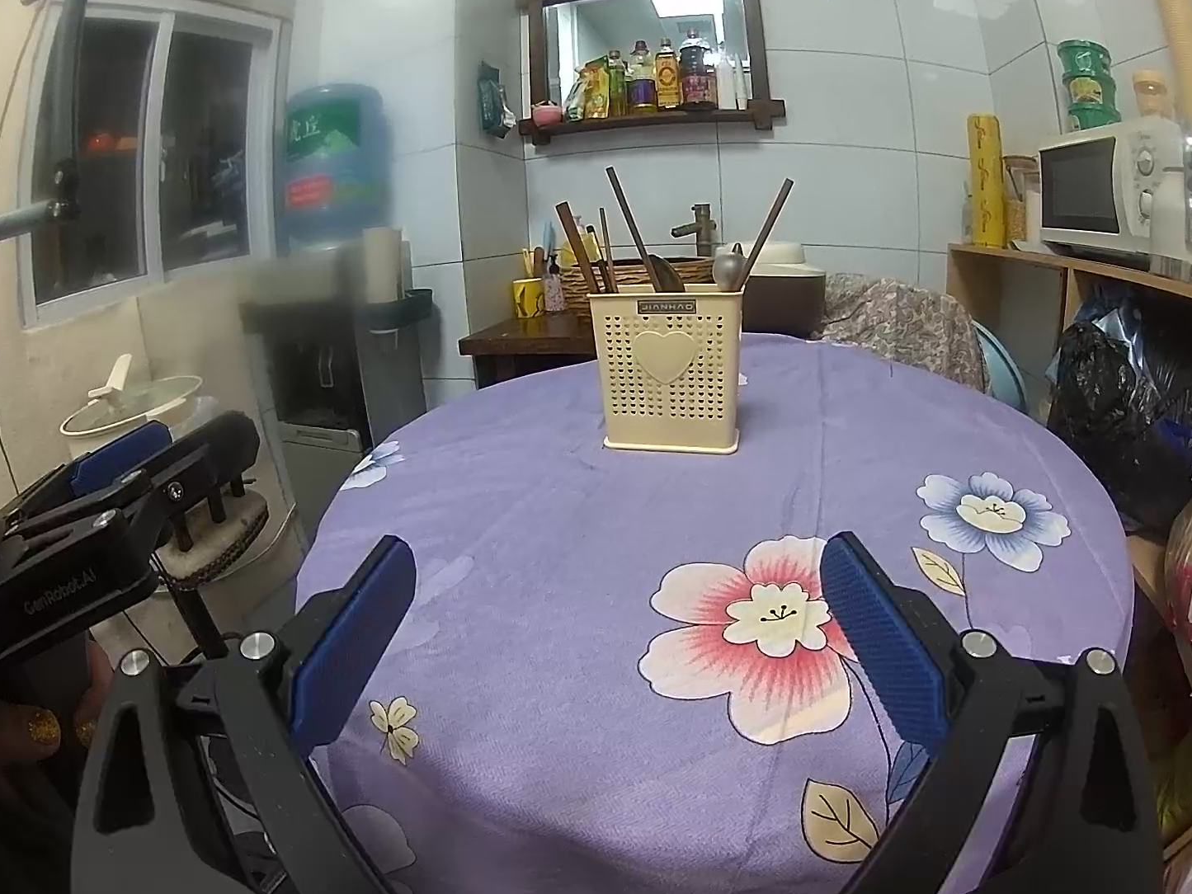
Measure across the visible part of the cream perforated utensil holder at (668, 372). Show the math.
Real size: about 13.0 cm
Edge pixels: (600, 369), (737, 369)
Size in the image = 737 - 600 = 137 px
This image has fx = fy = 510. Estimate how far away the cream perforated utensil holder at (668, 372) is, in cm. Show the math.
Depth = focal length * real size / size in the image = 510 * 13.0 / 137 = 48.4 cm
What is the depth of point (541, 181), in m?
1.463
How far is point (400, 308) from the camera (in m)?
1.047
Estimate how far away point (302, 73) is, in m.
1.037
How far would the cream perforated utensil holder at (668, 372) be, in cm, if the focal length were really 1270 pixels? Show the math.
Depth = focal length * real size / size in the image = 1270 * 13.0 / 137 = 120.5 cm
